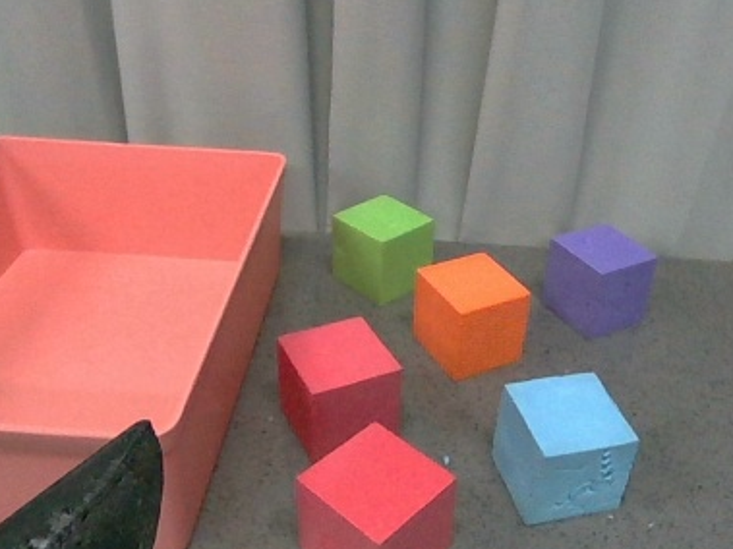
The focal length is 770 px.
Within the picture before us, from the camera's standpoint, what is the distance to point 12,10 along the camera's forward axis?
0.652m

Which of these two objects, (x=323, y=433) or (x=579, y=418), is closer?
(x=579, y=418)

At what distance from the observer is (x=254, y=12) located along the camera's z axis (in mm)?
638

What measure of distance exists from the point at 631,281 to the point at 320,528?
1.057 ft

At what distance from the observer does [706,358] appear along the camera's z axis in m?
0.581

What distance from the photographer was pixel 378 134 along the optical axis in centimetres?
67.3

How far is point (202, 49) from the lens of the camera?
0.661m

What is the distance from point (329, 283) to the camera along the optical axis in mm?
663

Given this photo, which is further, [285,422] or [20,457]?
[285,422]

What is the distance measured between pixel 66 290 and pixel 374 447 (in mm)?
344

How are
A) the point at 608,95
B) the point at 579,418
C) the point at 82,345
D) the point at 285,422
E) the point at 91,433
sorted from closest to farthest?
the point at 91,433
the point at 579,418
the point at 285,422
the point at 82,345
the point at 608,95

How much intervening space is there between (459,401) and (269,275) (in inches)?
7.15

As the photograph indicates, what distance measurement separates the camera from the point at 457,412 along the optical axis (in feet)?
1.715

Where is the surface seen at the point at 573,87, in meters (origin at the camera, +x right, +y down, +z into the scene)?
(0.170, -0.153, 0.632)

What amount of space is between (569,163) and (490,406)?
0.836 ft

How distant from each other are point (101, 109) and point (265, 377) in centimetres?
32.4

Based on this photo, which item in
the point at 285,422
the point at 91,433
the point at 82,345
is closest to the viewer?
the point at 91,433

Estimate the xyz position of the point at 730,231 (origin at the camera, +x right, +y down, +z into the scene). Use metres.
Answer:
(0.336, -0.040, 0.696)

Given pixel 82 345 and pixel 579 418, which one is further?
pixel 82 345

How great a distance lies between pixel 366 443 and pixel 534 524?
116 mm

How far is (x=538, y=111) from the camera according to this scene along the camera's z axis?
64.4cm

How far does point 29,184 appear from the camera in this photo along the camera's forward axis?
66.2cm

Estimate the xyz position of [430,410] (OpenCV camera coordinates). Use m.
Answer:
(0.044, 0.094, 0.524)
